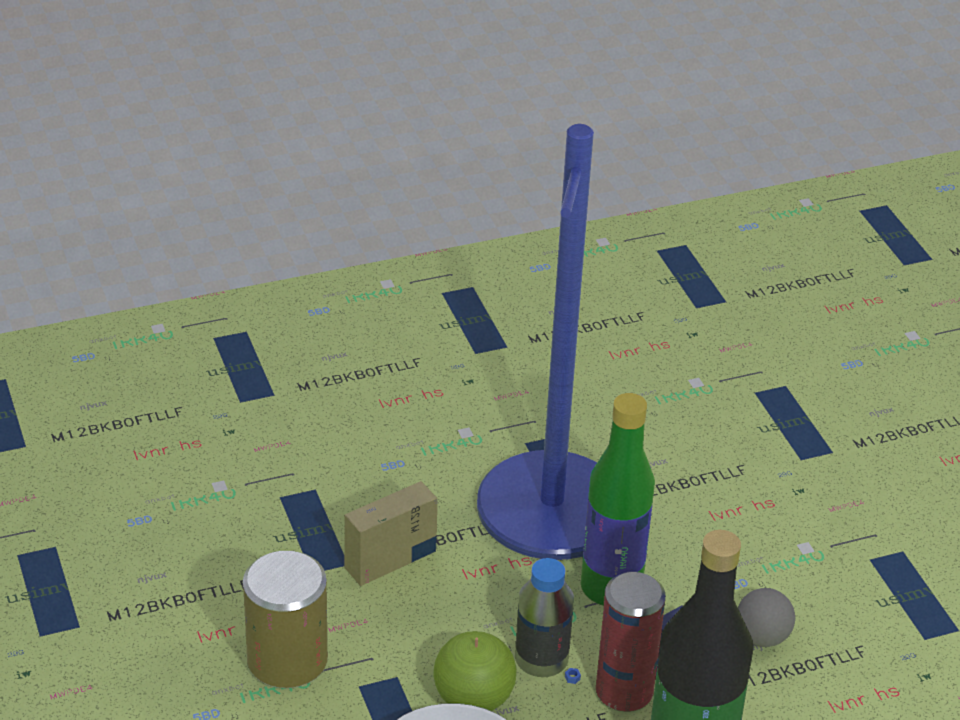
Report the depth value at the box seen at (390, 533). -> Approximately 2.06 m.
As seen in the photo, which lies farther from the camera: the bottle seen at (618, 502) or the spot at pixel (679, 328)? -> The spot at pixel (679, 328).
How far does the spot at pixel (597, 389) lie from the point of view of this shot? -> Approximately 2.31 m.
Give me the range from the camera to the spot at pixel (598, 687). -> Approximately 1.97 m.
